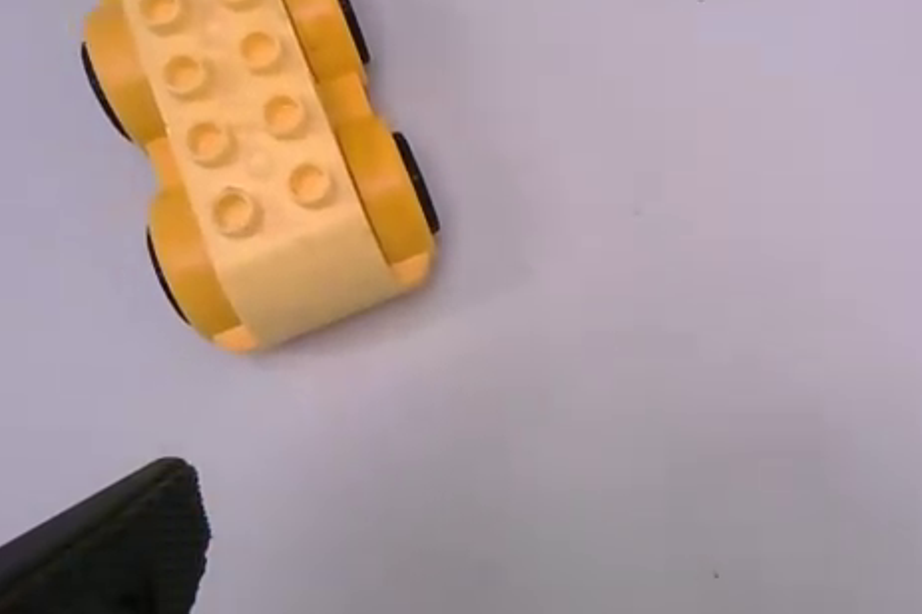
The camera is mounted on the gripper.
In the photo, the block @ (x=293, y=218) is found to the left of the gripper.
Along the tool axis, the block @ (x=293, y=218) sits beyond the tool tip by seven centimetres.
